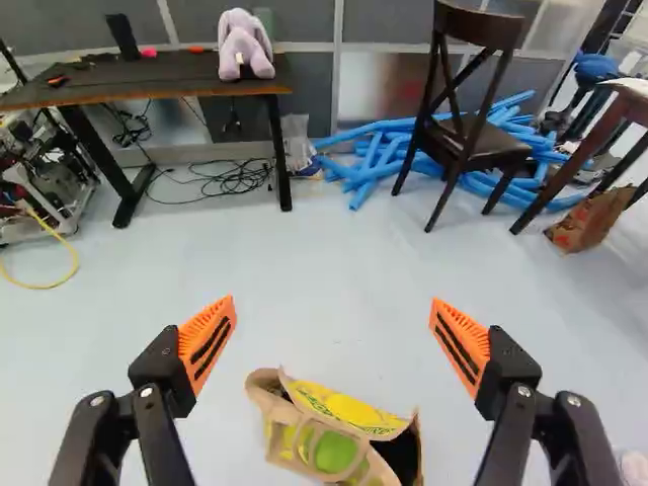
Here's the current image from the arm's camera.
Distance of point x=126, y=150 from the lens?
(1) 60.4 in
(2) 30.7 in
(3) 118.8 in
1
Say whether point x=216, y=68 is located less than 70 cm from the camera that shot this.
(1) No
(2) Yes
1
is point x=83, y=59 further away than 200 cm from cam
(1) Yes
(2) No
2
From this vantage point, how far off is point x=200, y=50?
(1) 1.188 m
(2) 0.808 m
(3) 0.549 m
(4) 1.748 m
1
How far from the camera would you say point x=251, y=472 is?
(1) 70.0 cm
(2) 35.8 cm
1
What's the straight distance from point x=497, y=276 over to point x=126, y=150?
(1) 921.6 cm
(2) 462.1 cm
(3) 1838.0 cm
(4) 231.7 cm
4
